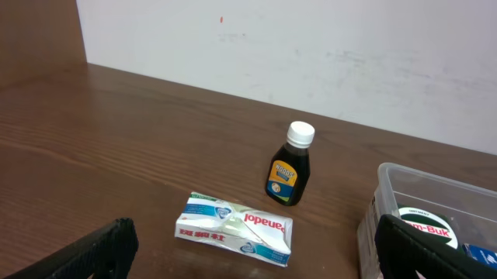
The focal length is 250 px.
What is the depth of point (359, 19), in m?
0.495
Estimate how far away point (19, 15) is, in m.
0.491
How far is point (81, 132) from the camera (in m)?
0.410
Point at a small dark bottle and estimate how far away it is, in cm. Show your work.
Location: (289, 174)
Edge pixels: (272, 158), (309, 167)
Apparent size = sqrt((309 - 272)^2 + (167 - 158)^2) = 38 px
True size ≈ 4.7 cm
Depth = focal length * true size / apparent size = 250 * 4.7 / 38 = 30.9 cm
